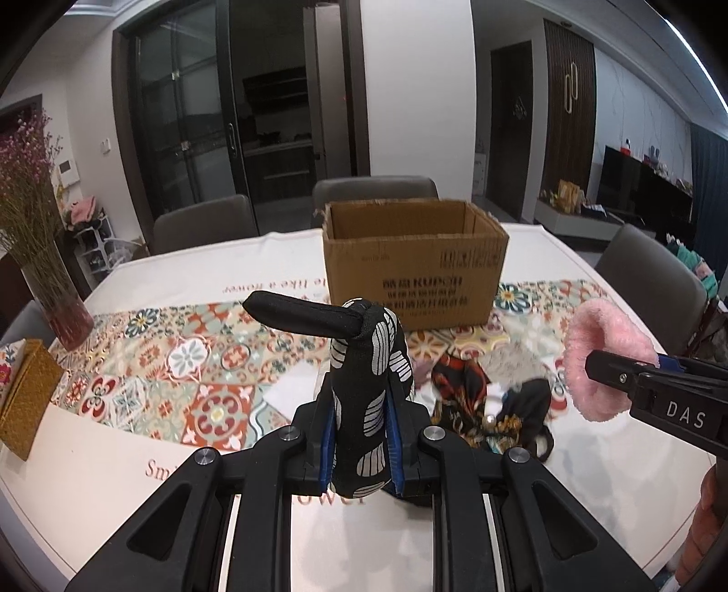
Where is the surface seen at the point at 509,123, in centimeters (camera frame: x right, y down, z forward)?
(170.5, -213.3, 233.7)

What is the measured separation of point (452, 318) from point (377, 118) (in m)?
1.266

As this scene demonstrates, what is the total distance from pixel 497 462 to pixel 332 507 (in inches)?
8.69

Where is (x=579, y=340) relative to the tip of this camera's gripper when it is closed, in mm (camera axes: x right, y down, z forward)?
(146, -14, 14)

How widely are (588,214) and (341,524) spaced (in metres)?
2.930

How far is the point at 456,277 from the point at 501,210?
324.1 cm

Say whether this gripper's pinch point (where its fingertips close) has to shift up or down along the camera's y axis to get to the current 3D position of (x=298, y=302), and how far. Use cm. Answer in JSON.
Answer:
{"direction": "up", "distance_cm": 3.7}

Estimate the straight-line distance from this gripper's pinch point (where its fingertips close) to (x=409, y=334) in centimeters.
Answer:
27.7

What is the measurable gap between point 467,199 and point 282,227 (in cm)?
185.1

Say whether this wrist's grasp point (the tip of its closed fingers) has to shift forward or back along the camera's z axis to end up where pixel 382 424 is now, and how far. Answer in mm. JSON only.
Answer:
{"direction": "back", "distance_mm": 32}

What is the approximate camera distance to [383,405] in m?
0.099

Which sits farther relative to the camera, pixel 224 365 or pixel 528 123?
pixel 528 123

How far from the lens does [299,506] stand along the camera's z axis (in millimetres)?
219

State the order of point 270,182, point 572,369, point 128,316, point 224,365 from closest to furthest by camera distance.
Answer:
point 572,369, point 224,365, point 128,316, point 270,182

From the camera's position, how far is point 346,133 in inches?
53.24

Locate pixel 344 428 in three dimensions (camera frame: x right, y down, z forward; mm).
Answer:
(-6, 42, 93)

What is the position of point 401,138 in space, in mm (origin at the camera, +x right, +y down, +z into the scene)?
(209, -891, 1250)

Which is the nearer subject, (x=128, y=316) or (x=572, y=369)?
(x=572, y=369)

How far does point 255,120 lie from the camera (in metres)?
2.884

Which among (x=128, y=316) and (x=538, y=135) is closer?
(x=128, y=316)

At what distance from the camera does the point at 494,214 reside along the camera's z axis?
2.809 metres

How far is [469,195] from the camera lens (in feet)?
4.745

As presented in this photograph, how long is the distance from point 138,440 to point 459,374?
43.8 centimetres

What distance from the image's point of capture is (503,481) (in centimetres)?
6.0

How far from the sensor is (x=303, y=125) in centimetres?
295.9

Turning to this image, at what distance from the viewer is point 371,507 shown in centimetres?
21.8

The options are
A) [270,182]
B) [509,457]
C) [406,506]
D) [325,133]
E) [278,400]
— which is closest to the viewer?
[509,457]
